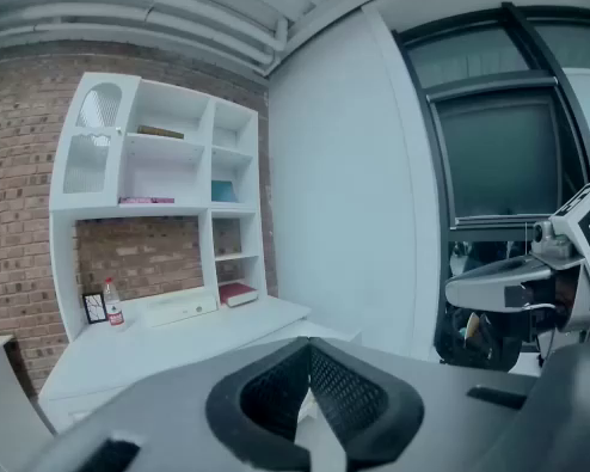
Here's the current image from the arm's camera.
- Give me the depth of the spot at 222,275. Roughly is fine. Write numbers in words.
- one hundred eighteen centimetres
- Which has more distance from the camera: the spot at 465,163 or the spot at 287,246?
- the spot at 287,246
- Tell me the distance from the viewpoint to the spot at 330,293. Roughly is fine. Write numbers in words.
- one hundred nine centimetres
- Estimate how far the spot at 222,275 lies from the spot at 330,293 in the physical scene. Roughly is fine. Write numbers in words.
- seventy-three centimetres
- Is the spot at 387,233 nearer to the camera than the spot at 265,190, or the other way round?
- the spot at 387,233
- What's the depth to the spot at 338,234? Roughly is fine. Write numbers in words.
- one hundred four centimetres
